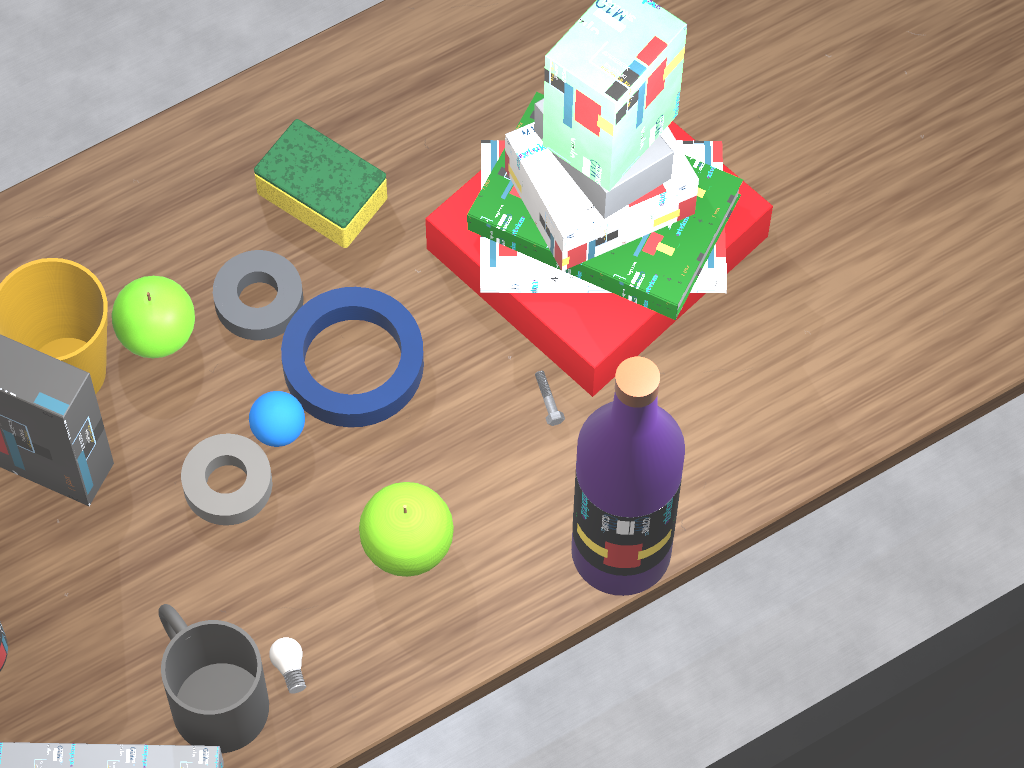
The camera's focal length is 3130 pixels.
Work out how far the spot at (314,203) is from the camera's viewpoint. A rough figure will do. 2.4 m
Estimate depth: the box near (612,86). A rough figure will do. 2.2 m
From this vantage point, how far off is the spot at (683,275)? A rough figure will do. 2.4 m
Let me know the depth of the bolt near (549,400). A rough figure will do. 2.4 m
